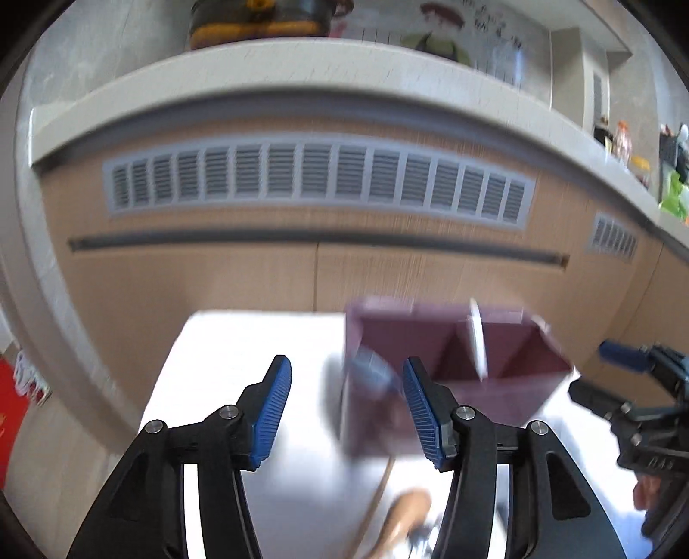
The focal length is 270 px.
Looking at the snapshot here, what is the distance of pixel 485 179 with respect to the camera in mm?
273

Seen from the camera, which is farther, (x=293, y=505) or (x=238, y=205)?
(x=238, y=205)

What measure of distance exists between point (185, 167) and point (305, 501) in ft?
1.141

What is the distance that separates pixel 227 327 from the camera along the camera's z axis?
31.3 centimetres

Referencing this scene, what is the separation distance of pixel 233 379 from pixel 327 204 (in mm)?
213

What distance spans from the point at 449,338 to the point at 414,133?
8.39 inches

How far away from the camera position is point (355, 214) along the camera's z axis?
290 mm

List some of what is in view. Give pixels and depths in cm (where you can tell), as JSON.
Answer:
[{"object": "wooden utensil", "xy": [405, 516]}, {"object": "white towel", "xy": [241, 344], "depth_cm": 29.1}, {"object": "white utensil", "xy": [477, 340], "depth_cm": 19.2}, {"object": "maroon two-compartment utensil holder", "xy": [438, 376]}]

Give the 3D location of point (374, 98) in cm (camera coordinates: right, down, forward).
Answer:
(3.0, -19.9, 22.0)

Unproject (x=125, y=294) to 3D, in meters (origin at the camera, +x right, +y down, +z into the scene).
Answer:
(-0.350, 0.006, 0.314)

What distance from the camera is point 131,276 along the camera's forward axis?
300mm

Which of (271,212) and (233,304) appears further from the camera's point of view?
(233,304)

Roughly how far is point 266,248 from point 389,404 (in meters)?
0.237

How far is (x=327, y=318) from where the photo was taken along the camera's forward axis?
0.353 m

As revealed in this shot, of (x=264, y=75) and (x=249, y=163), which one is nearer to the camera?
(x=264, y=75)

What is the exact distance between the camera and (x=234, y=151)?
237 millimetres

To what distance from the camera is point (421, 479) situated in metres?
0.177

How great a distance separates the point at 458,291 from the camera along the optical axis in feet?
1.184
